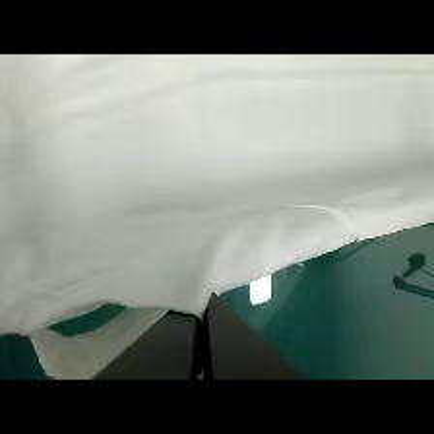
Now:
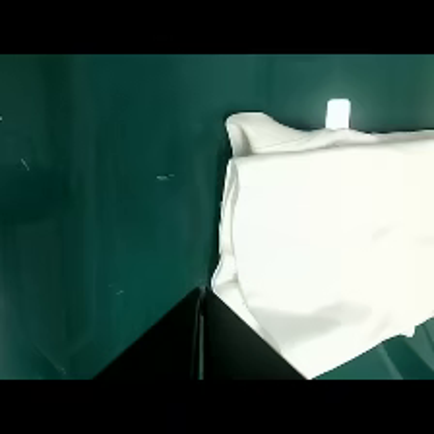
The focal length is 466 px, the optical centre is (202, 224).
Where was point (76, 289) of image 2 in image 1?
out of view
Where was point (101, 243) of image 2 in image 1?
out of view
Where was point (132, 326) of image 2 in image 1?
out of view
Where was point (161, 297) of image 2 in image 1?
out of view
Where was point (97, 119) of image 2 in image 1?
out of view
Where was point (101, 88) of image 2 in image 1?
out of view
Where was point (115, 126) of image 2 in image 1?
out of view
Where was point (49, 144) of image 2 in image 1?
out of view
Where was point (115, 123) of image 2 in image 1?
out of view
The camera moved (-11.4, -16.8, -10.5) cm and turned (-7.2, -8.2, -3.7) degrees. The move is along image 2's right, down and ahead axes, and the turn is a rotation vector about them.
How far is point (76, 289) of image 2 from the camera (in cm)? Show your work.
In image 1: out of view, so can't triangulate
Estimated depth: about 30.9 cm
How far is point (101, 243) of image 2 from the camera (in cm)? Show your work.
In image 1: out of view, so can't triangulate
Estimated depth: about 30.9 cm
